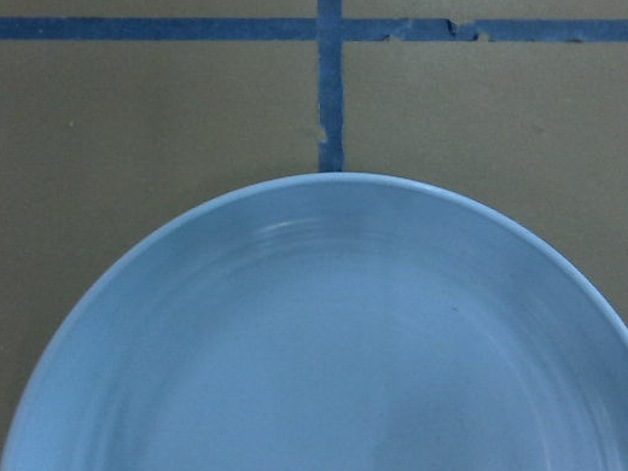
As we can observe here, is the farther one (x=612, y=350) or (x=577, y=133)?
(x=577, y=133)

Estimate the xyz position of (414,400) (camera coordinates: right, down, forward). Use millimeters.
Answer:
(34, 56, 192)

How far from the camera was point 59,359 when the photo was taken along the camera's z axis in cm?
16.9

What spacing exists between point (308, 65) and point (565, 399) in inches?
5.96

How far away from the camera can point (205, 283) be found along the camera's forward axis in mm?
192

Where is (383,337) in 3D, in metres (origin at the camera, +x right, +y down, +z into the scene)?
(0.024, 0.035, 0.195)

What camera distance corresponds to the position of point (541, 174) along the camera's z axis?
20.8 centimetres

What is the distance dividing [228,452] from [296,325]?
0.154 ft

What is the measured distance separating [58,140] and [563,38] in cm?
19.9

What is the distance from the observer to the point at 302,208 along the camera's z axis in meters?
0.185

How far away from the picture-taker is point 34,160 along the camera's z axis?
0.677 ft

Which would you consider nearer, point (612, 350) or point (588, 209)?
point (612, 350)

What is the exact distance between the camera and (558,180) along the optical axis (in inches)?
8.18

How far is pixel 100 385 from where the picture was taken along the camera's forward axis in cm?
18.1

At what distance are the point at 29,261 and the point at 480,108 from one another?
0.575ft

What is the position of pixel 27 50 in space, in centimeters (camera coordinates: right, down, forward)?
(-11.1, -7.2, 21.4)

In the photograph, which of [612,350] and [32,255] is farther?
[32,255]

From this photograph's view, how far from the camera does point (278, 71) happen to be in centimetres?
21.4

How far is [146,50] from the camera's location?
21.5cm

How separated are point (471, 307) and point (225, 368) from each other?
8.8 centimetres
